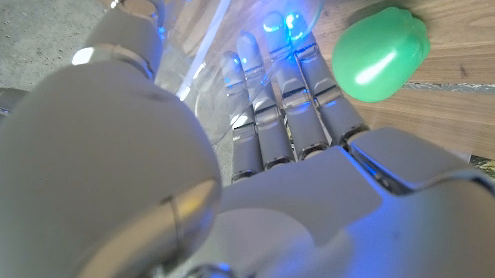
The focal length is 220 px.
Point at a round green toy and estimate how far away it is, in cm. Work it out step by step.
Pixel: (381, 52)
Edge pixels: (352, 25), (407, 80)
Apparent span = √((407 − 352)² + (80 − 25)²) = 78 px
True span ≈ 6.4 cm
Distance = focal length × true span / apparent span = 220 × 6.4 / 78 = 18.1 cm
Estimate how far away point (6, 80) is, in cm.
58.3
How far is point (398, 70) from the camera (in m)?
0.18
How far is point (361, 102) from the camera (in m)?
0.43
